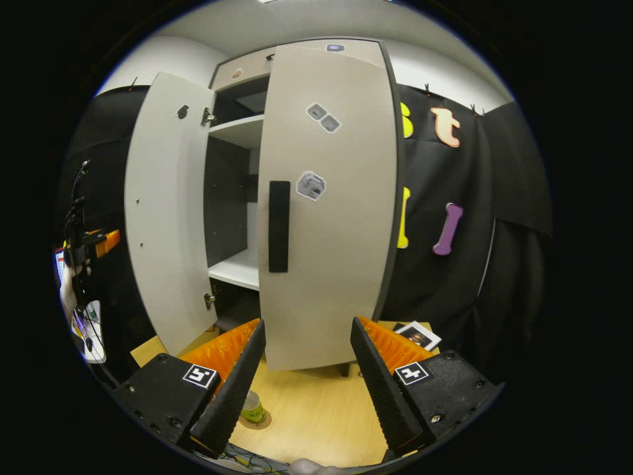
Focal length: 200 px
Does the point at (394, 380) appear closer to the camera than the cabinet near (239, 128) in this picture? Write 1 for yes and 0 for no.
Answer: 1
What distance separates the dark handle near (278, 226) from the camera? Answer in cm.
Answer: 30 centimetres
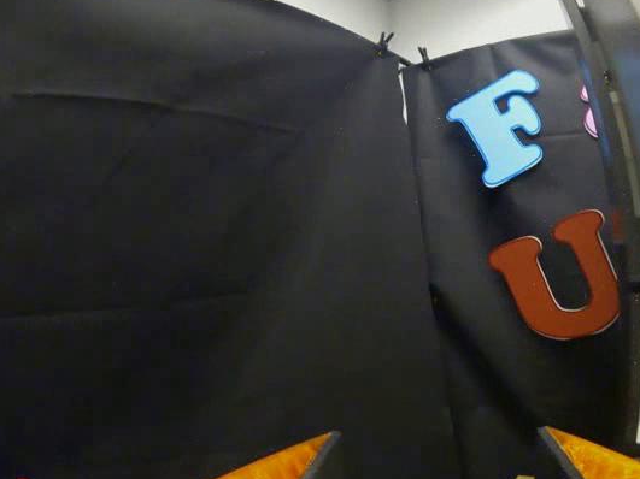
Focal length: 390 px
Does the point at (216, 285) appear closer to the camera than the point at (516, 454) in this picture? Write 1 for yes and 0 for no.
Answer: 1
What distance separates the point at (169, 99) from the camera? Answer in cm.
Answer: 62 centimetres
